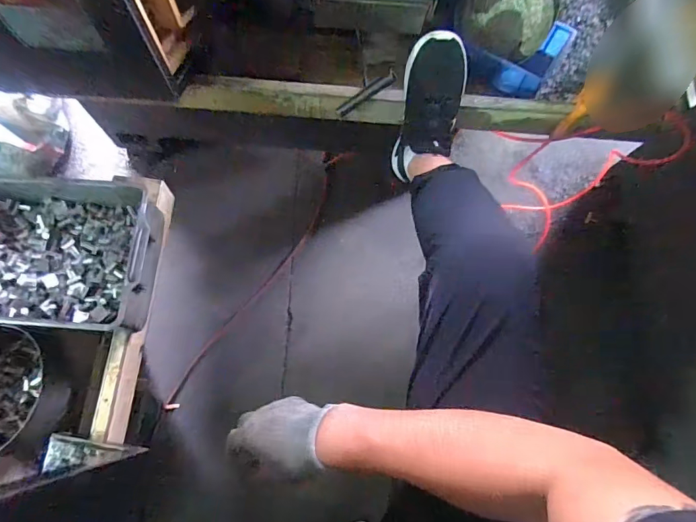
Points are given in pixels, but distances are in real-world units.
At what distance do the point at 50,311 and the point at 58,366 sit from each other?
91 millimetres

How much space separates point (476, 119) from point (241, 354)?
1063 millimetres

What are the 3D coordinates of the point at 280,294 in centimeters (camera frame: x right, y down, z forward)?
(-23.7, 11.8, 154.6)

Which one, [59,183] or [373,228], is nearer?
[59,183]

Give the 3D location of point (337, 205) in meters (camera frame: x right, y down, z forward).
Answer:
(-0.036, -0.191, 1.540)

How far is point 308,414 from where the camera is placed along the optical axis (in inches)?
18.40

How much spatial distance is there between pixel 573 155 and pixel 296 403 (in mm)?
1601

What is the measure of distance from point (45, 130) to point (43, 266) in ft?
3.616

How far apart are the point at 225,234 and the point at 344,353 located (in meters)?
0.584

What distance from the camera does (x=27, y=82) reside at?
81.3 centimetres

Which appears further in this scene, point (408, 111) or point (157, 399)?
point (157, 399)

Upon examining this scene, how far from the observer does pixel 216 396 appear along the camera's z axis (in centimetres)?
147.9

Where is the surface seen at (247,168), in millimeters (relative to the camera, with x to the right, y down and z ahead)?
(-349, -319, 1531)

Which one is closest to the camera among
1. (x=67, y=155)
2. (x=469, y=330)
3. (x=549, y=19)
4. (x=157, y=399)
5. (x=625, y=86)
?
(x=469, y=330)

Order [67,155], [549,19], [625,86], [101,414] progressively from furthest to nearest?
1. [67,155]
2. [625,86]
3. [549,19]
4. [101,414]

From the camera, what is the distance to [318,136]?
1.518 meters

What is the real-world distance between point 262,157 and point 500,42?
82.4cm

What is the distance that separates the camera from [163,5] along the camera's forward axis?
0.643m

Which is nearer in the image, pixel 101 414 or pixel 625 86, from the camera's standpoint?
pixel 101 414

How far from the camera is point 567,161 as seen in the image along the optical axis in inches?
67.45

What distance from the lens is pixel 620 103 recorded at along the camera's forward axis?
3.770 ft

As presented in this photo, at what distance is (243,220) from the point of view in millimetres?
1562

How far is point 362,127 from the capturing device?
1.464 meters
